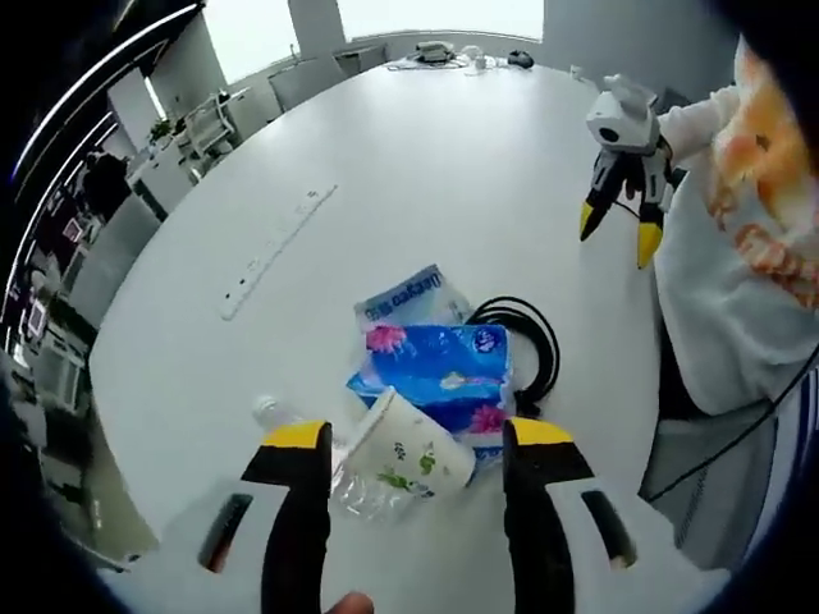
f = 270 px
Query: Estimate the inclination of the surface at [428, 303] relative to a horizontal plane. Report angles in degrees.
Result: about 18 degrees
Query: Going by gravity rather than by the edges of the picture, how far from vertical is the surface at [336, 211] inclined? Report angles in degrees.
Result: about 90 degrees
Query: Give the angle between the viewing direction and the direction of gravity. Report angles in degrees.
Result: about 29 degrees
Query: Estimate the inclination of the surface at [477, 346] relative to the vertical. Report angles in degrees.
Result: about 70 degrees
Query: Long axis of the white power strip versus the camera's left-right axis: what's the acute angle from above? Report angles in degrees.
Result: about 61 degrees
